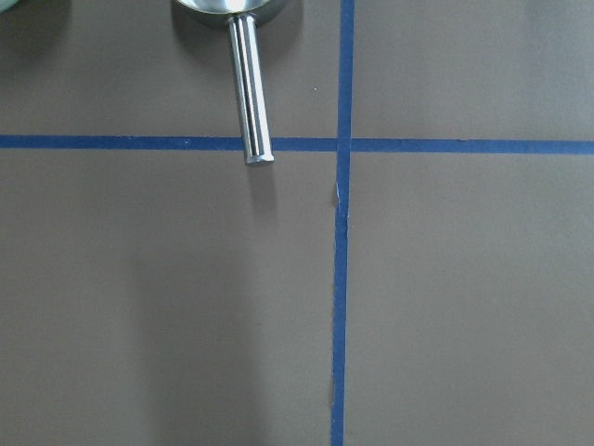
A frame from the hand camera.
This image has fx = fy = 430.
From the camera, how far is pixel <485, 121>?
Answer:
From the viewpoint of this photo, pixel <485, 121> is 0.32 m away.
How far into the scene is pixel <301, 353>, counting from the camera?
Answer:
Measured from the camera, pixel <301, 353> is 0.34 m away.
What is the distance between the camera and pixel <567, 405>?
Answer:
The camera is separated from pixel <567, 405> by 0.34 m.
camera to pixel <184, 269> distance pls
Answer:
The distance between the lens and pixel <184, 269> is 0.33 m.
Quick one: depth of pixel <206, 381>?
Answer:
The estimated depth of pixel <206, 381> from the camera is 0.34 m.
